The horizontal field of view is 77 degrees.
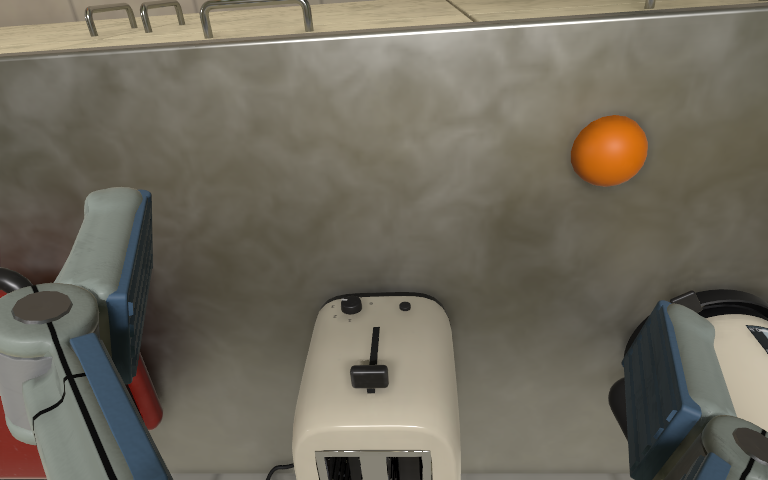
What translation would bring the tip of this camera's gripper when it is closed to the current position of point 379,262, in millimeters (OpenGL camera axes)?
(-10, -15, -436)

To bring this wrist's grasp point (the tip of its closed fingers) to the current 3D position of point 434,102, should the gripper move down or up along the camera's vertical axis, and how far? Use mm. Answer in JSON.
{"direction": "up", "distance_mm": 144}

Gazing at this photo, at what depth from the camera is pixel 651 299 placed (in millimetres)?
569

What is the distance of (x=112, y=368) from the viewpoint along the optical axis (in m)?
0.071

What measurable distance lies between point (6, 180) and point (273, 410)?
16.87 inches

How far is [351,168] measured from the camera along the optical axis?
508 millimetres

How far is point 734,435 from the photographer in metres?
0.085

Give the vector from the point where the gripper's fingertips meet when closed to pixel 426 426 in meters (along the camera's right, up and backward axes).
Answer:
(0.032, -0.150, -0.295)

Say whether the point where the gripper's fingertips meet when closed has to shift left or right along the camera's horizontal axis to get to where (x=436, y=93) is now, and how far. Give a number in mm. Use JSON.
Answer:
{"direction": "right", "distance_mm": 45}

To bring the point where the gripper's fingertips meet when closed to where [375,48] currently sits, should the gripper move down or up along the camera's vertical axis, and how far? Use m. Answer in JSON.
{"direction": "up", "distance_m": 0.188}

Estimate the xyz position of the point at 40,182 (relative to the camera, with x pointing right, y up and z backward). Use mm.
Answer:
(-376, 63, -533)

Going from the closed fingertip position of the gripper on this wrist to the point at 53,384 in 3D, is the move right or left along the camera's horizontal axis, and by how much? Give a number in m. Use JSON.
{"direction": "left", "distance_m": 0.054}

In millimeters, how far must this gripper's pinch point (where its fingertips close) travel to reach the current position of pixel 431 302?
441

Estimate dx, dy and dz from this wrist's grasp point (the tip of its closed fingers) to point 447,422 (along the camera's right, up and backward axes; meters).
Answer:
(0.051, -0.151, -0.307)

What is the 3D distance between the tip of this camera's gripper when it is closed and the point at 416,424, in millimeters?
330

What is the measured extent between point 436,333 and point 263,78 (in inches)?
12.22

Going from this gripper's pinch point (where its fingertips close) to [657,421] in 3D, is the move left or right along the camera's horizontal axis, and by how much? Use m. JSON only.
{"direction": "right", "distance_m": 0.049}

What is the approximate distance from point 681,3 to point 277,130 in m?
0.487

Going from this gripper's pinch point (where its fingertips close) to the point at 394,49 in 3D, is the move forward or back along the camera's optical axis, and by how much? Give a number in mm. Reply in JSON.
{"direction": "forward", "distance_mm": 324}

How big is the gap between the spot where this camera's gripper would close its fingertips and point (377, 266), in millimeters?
439
